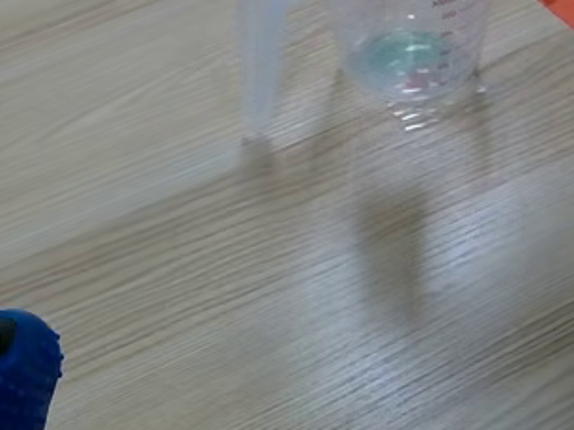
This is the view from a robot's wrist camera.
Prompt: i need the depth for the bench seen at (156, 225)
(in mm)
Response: roughly 360 millimeters

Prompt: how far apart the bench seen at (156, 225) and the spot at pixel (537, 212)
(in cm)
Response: roughly 17.9 centimeters

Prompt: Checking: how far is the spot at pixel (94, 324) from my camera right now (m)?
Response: roughly 0.326 meters

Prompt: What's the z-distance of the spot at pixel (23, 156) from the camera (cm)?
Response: roughly 40.3 centimeters

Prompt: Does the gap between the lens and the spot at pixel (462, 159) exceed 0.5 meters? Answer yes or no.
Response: no

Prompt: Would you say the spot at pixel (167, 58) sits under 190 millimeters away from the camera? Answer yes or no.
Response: no

